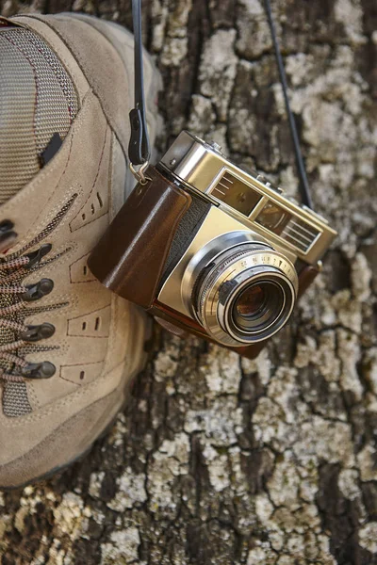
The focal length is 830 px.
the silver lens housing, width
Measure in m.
About 0.058 m.

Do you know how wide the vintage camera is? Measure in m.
About 0.120 m.

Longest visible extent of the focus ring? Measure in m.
About 0.048 m.

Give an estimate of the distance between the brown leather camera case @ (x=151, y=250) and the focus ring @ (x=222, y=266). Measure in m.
About 0.043 m.

